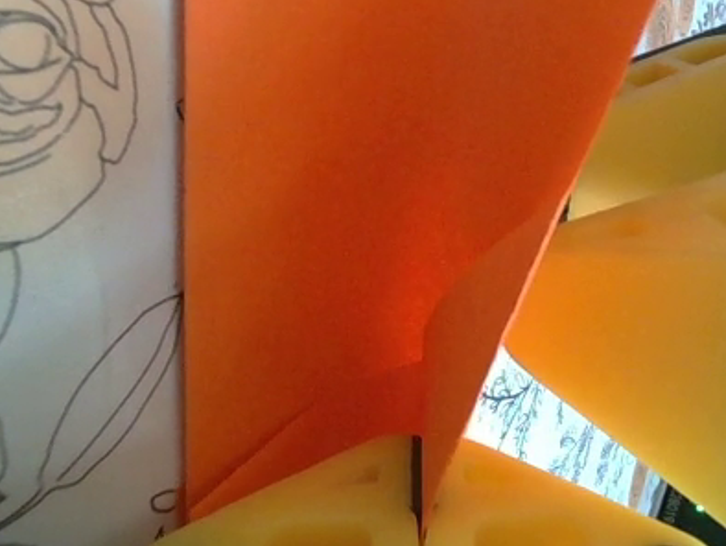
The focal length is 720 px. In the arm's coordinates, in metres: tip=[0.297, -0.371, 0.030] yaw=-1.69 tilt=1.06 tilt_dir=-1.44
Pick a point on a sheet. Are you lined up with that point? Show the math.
Sheet: at (402, 41)
Spot straight below the gripper: (421, 470)
Gap right in the picture: about -0.001 m
Gap up in the picture: about 0.055 m
Picture right, in the arm's axes = (cos(yaw), sin(yaw)) = (cos(-1.69), sin(-1.69)) = (-0.119, -0.993)
Picture up, in the arm's axes = (-sin(yaw), cos(yaw)) = (0.993, -0.119)
Move = gap right * picture right + gap up * picture up = -0.001 * (-0.119, -0.993) + 0.055 * (0.993, -0.119) = (0.055, -0.006) m
Goal = tip + move = (0.297, -0.371) + (0.055, -0.006) = (0.352, -0.377) m
Length of the move = sqrt(0.055^2 + (-0.006)^2) = 0.055 m
Lined up (within 0.02 m)? 0.055 >= 0.02, so no
